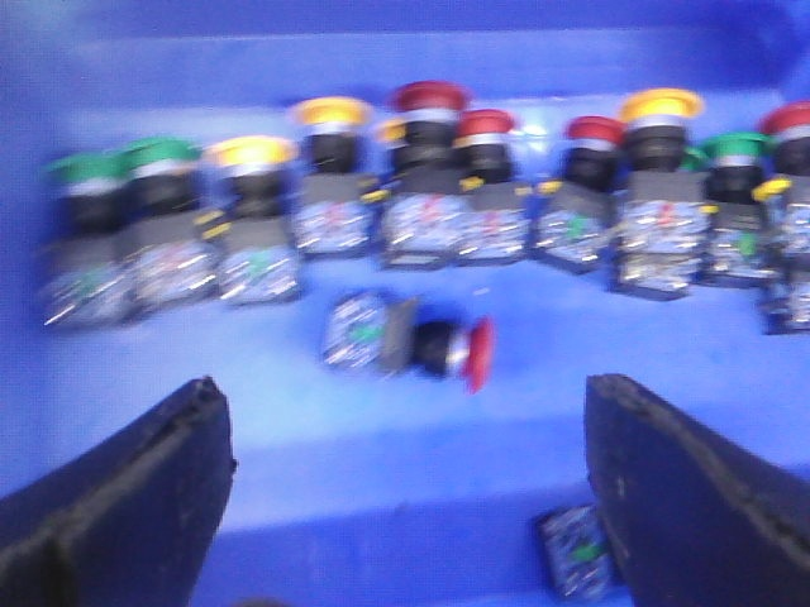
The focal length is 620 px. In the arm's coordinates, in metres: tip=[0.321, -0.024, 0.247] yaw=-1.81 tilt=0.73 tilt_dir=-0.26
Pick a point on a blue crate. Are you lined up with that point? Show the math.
Blue crate: at (386, 492)
Going straight down, the gripper lands at: (383, 496)
Gap right in the image ≈ 0.002 m
Gap up in the image ≈ 0.001 m
Image right, in the arm's axes = (cos(yaw), sin(yaw)) = (cos(-1.81), sin(-1.81)) = (-0.237, -0.972)
Image up, in the arm's axes = (-sin(yaw), cos(yaw)) = (0.972, -0.237)
Move = gap right × image right + gap up × image up = 0.002 × (-0.237, -0.972) + 0.001 × (0.972, -0.237) = (0.000, -0.002) m
Goal = tip + move = (0.321, -0.024) + (0.000, -0.002) = (0.321, -0.026) m
Length of the move = √(0.000² + (-0.002)²) = 0.002 m
Lined up (within 0.02 m)? 0.002 < 0.02, so yes
